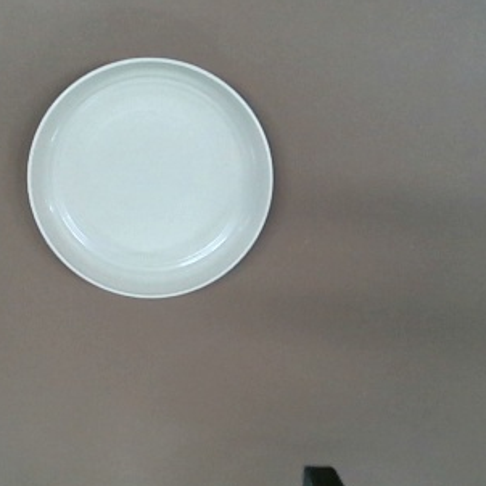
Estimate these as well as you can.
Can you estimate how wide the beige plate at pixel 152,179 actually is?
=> 7.8 in
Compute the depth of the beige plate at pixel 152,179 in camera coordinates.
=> 20.7 in
